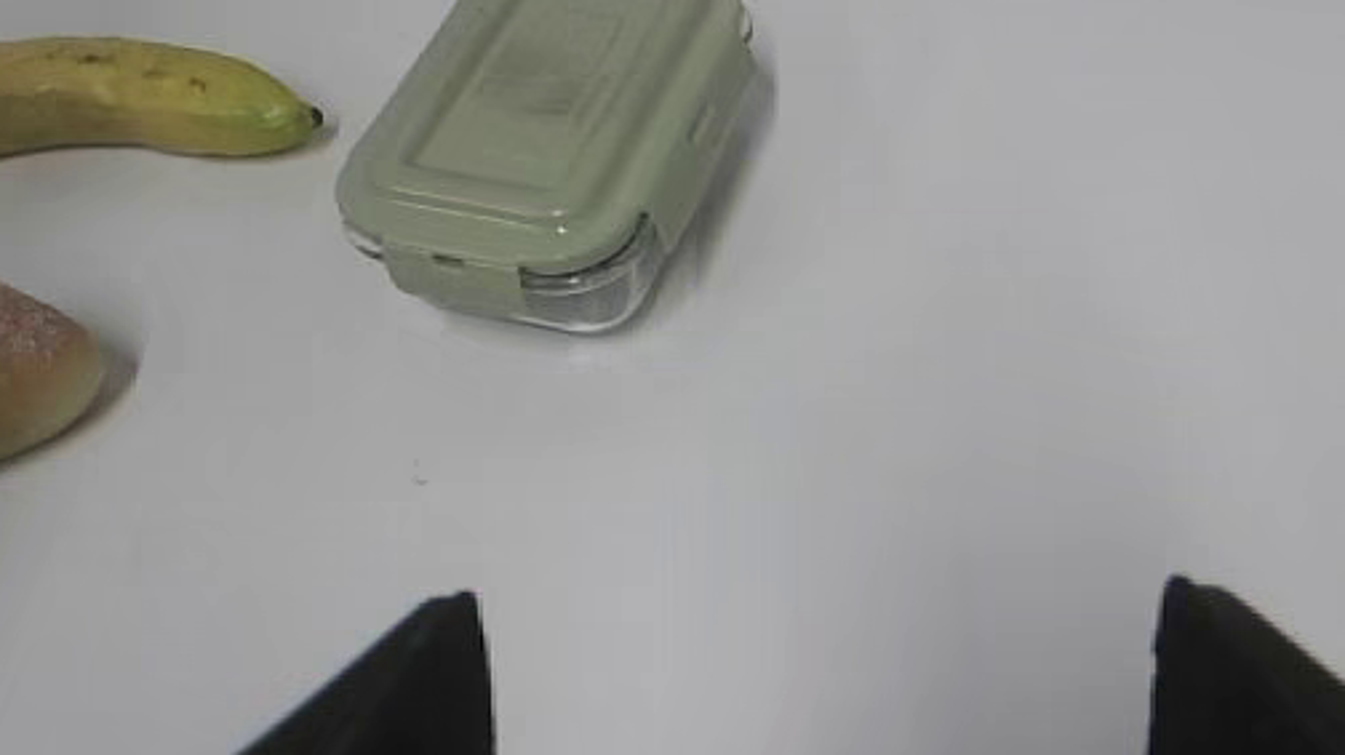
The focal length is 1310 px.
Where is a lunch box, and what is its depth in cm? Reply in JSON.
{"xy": [545, 137], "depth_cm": 40.5}
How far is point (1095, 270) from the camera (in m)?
0.43
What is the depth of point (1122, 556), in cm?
37.5
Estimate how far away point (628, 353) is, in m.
0.43
